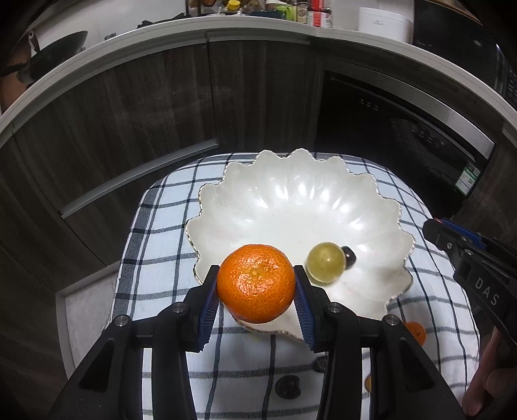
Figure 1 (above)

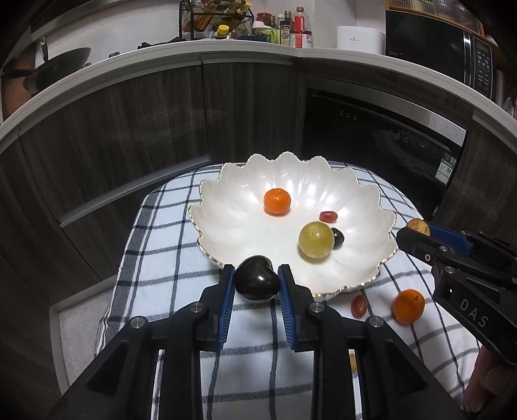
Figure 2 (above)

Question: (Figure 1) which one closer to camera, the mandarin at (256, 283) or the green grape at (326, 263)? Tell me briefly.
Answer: The mandarin sits closer.

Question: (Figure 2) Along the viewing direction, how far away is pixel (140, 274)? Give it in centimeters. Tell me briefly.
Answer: Looks like 23.5 cm.

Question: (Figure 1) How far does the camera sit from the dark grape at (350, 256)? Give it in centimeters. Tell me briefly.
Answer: It's about 22.9 cm away.

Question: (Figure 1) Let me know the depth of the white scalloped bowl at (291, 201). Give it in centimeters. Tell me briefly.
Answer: Approximately 31.6 cm.

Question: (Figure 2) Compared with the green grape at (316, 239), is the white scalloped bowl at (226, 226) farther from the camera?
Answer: Yes.

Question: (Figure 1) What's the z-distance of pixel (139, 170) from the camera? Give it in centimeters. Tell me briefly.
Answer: I'd say 50.0 cm.

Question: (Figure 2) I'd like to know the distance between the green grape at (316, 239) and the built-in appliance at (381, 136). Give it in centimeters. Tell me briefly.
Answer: 48.8 cm or so.

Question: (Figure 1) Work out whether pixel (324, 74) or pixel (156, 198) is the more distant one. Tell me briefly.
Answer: Farther: pixel (324, 74)

